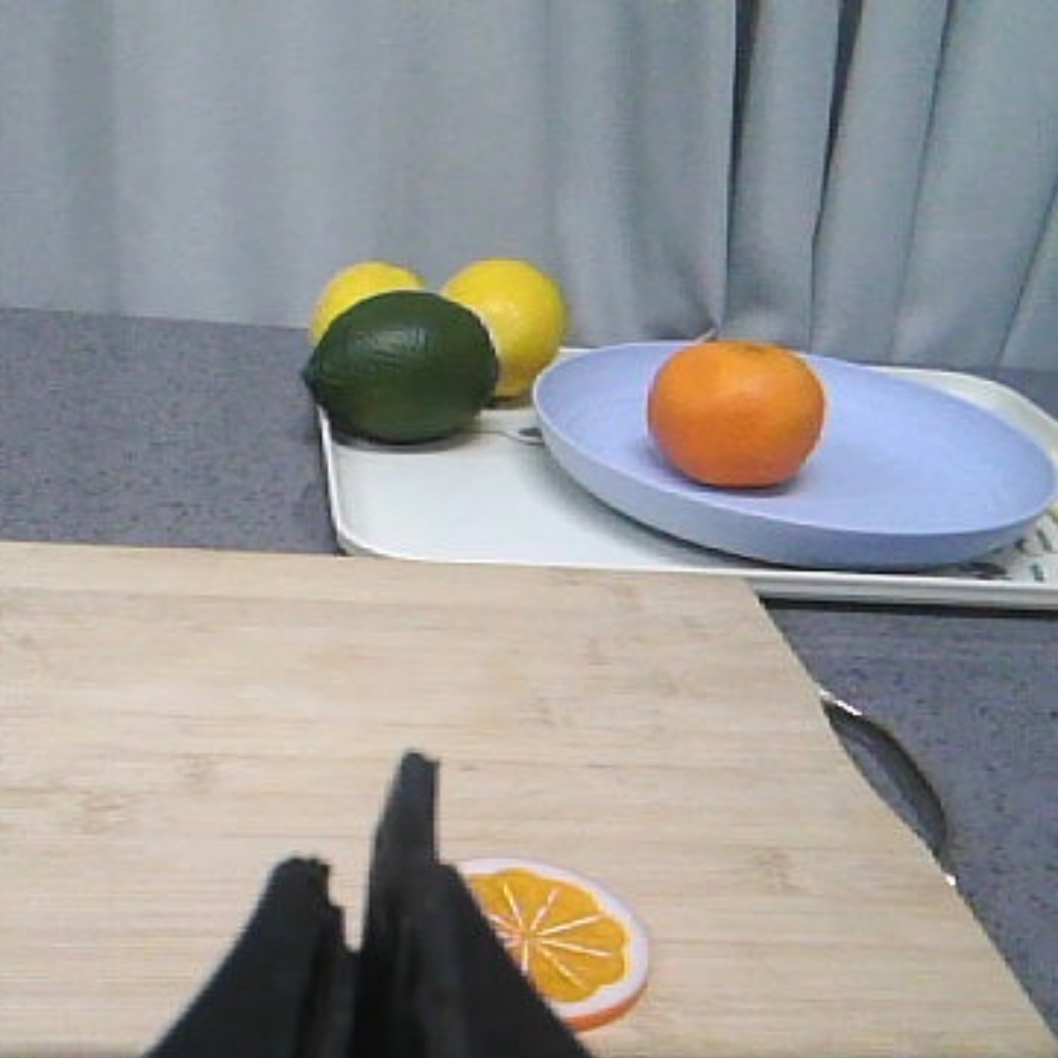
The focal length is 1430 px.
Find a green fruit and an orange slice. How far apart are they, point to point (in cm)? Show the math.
Green fruit: at (400, 373), depth ≈ 62.2 cm
Orange slice: at (570, 936), depth ≈ 34.4 cm
Gap across the image ≈ 19.0 cm
Depth gap = 62.2 - 34.4 = 27.8 cm
Distance = sqrt(gap across the image^2 + depth gap^2) = sqrt(19.0^2 + 27.8^2) = 33.7 cm
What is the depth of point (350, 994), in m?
0.116
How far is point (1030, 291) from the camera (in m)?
0.850
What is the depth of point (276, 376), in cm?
73.6
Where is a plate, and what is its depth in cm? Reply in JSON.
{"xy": [915, 482], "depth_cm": 67.4}
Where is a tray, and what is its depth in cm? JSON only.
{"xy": [485, 496], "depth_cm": 62.1}
